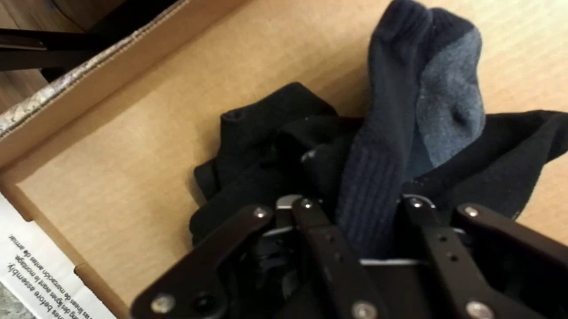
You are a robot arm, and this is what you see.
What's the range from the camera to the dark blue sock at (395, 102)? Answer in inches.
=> Approximately 5.3 in.
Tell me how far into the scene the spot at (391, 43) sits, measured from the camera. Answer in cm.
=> Approximately 13.7 cm.
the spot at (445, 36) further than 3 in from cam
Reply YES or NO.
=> YES.
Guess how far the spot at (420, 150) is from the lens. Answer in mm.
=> Approximately 150 mm.
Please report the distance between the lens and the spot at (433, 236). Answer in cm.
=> Approximately 9.9 cm.
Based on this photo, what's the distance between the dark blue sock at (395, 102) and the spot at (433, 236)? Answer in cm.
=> Approximately 5.8 cm.
